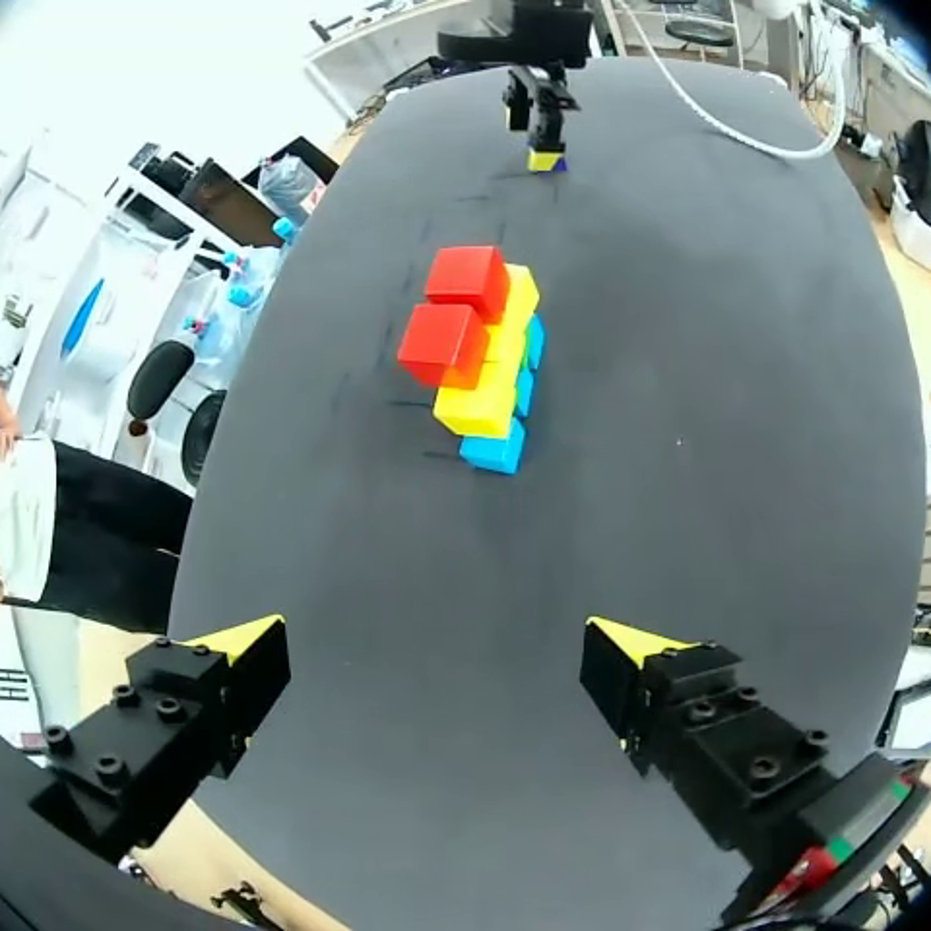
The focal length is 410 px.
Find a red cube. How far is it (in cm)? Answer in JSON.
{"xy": [441, 350], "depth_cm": 17.1}
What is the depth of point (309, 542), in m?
0.33
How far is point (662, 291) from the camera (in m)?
0.24
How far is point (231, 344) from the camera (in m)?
1.18
